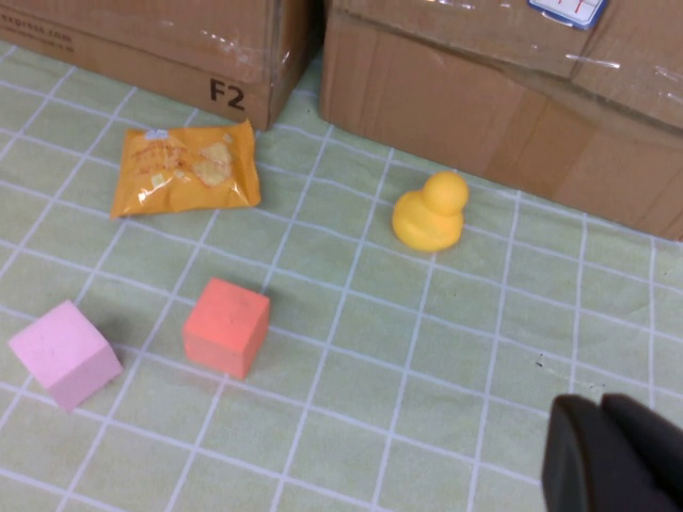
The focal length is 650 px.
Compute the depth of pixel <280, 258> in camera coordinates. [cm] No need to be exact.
41 cm
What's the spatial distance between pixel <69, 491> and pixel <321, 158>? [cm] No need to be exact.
26 cm
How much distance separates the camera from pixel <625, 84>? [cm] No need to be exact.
36 cm
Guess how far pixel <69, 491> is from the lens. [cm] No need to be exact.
32 cm
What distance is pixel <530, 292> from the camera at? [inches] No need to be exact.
17 in
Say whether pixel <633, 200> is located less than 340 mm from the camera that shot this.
no
